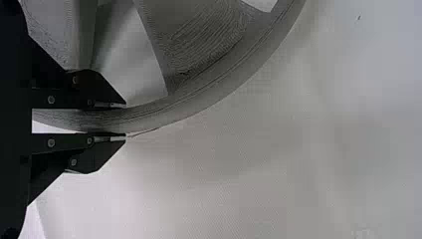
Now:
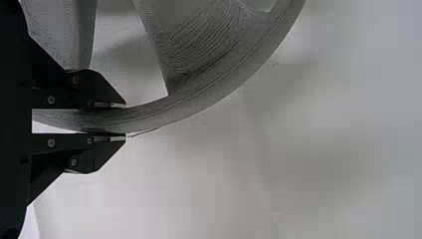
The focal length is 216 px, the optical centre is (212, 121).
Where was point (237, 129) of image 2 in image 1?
[302, 116]
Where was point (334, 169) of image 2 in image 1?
out of view
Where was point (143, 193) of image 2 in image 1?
[174, 203]
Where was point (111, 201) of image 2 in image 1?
[133, 212]
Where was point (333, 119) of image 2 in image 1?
out of view
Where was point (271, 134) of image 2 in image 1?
[353, 123]
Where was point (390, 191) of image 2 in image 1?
out of view
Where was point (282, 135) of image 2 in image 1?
[370, 124]
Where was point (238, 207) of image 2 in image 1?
[305, 225]
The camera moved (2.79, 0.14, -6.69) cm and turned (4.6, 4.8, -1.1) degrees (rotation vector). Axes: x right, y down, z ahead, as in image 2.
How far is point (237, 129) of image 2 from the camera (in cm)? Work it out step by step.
In image 1: (302, 116)
Lens distortion: small
With the camera's turn undone = (302, 116) rotated by (-4.6, -4.8, 1.1) degrees = (281, 135)
Parallax in x = 281 - 237 = 44 px
Pixels from centre = 281 - 212 = 69 px
Depth = (focal length · move right - pixels from centre · move ahead) / parallax = (216 · 2.79 - 69 · (-6.69)) / 44 = (602.64 - (-461.61)) / 44 = 1064.25 / 44 = 24.2 cm
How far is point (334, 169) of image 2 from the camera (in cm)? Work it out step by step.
In image 1: out of view, so can't triangulate
Estimated depth ≈ 22.8 cm
